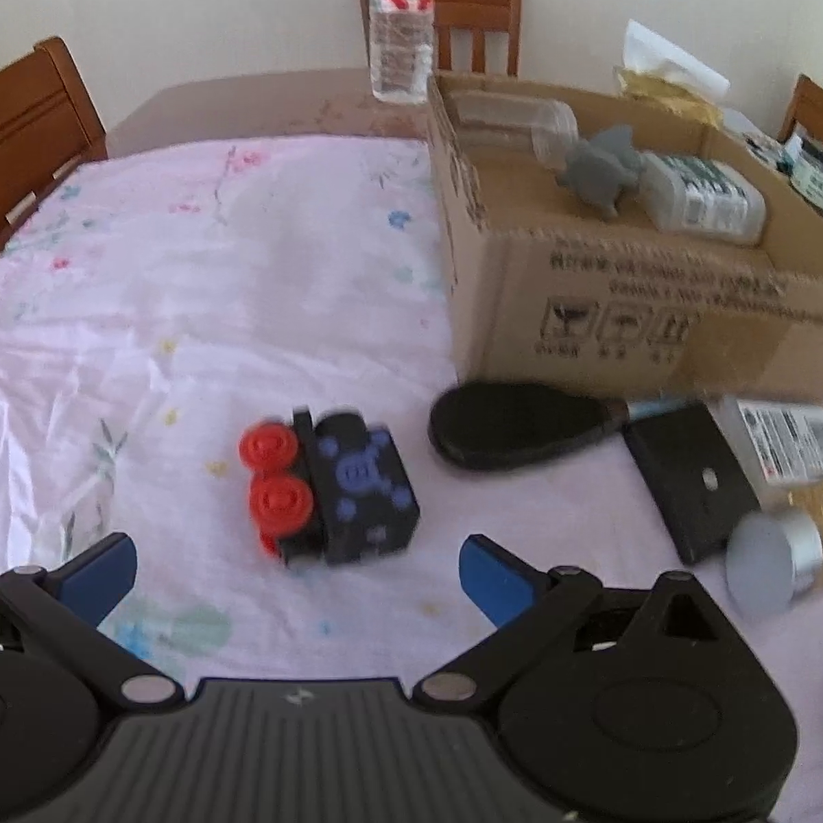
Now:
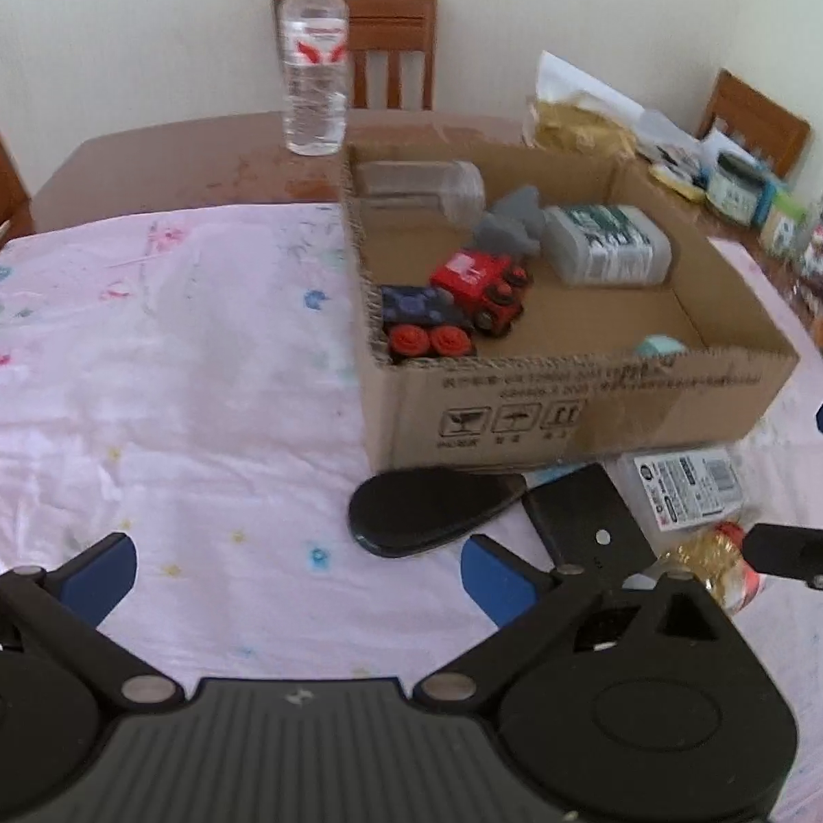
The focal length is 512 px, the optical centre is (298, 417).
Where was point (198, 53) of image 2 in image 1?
[282, 22]
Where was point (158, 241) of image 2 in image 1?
[235, 163]
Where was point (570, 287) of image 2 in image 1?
[666, 232]
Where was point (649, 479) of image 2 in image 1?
[754, 426]
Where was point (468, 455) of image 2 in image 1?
[567, 368]
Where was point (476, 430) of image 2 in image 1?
[580, 333]
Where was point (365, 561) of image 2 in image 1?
[443, 476]
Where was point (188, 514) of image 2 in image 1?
[243, 411]
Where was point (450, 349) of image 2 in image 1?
hidden
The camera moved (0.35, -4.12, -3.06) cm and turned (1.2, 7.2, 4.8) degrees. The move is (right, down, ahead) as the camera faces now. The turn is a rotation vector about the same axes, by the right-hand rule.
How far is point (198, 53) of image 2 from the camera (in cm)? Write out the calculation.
In image 1: (282, 22)
Lens distortion: too large to triangulate
Depth ≈ 102.0 cm
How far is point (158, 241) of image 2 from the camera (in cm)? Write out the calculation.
In image 1: (235, 163)
Lens distortion: too large to triangulate
Depth ≈ 38.9 cm
